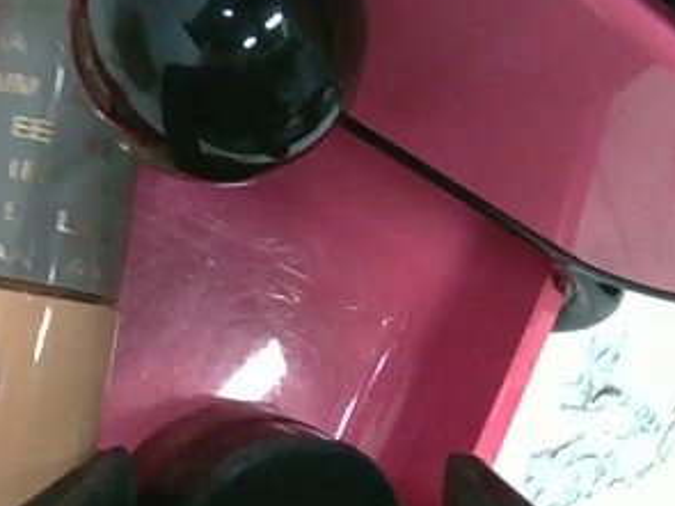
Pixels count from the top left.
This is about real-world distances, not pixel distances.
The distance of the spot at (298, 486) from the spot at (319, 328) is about 2in.
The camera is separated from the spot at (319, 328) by 7in.
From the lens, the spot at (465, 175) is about 5in away.
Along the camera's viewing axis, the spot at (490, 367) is 7in out.
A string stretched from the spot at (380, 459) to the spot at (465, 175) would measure 3in.
